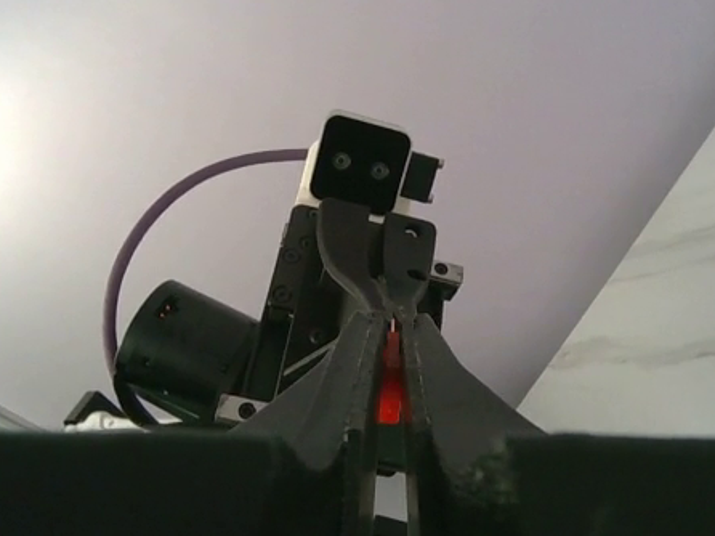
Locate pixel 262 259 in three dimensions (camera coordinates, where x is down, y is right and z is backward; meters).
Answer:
(-0.011, -0.112, -0.760)

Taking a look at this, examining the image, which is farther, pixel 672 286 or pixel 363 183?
pixel 672 286

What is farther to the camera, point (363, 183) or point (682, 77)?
point (682, 77)

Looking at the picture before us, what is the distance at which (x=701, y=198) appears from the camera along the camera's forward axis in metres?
0.611

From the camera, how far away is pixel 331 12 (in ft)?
2.257

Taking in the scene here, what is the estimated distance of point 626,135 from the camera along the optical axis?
70.2 centimetres

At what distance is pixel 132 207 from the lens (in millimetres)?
751

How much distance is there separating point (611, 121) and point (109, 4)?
0.575 metres

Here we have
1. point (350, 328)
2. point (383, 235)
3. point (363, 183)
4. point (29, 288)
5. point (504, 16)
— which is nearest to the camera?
point (350, 328)

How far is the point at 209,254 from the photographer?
76.2 centimetres

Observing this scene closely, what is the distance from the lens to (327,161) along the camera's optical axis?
11.35 inches

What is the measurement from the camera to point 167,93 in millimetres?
717

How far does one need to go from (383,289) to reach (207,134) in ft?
1.881

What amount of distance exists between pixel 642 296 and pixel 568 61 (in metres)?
0.274

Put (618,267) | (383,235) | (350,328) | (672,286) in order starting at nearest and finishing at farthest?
1. (350,328)
2. (383,235)
3. (672,286)
4. (618,267)

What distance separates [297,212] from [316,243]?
1.7 centimetres

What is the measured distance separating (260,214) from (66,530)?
72.6cm

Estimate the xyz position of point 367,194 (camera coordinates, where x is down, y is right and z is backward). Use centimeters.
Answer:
(-3.4, 0.5, -29.3)

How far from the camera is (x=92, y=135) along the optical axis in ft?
2.406

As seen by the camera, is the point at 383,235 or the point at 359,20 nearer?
the point at 383,235

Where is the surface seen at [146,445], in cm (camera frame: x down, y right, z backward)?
(0.9, -1.1, -3.5)

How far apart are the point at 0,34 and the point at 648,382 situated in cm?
76.1

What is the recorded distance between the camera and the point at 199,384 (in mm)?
299
